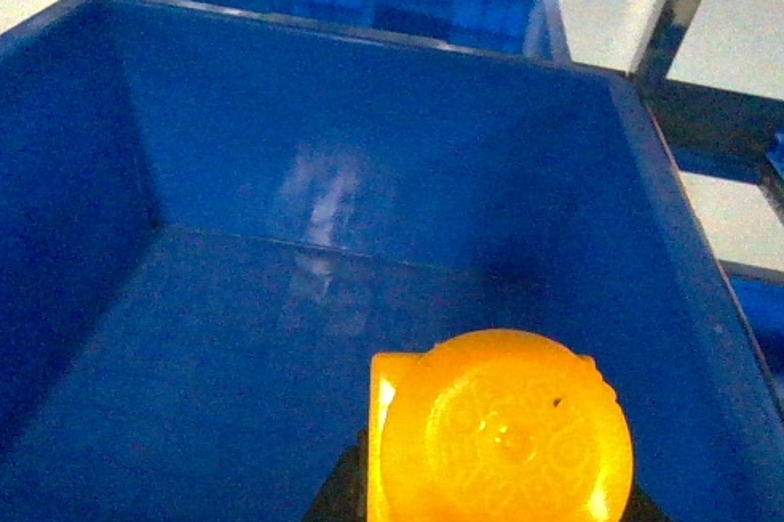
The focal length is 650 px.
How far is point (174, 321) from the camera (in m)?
0.442
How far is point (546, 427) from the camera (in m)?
0.069
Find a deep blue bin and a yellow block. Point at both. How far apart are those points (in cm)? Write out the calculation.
Deep blue bin: pixel (471, 2), depth ≈ 79.9 cm
Yellow block: pixel (500, 460), depth ≈ 6.7 cm
Difference in the image plane ≈ 42.4 cm
Depth difference = 79.9 − 6.7 = 73.2 cm
Straight-line distance = √(difference in the image plane² + depth difference²) = √(42.4² + 73.2²) = 84.6 cm
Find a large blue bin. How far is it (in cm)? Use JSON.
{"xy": [163, 232], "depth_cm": 50.9}
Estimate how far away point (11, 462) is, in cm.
35.0
